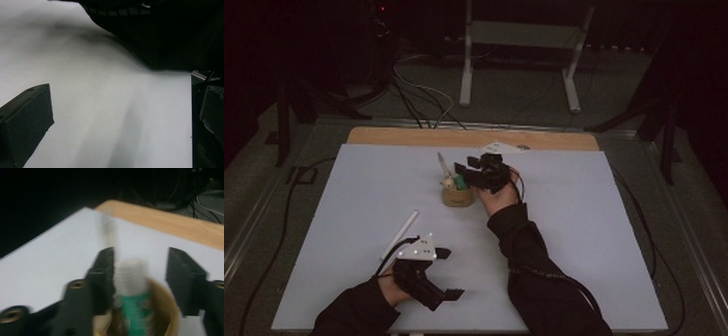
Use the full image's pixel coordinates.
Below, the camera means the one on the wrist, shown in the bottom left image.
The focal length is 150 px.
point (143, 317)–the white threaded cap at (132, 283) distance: 2.9 centimeters
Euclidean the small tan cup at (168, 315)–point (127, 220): 30.8 centimeters
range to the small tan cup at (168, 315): 12.0 centimeters
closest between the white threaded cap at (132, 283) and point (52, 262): the white threaded cap at (132, 283)
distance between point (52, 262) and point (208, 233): 32.0 centimeters
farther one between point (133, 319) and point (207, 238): point (207, 238)
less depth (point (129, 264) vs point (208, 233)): point (129, 264)
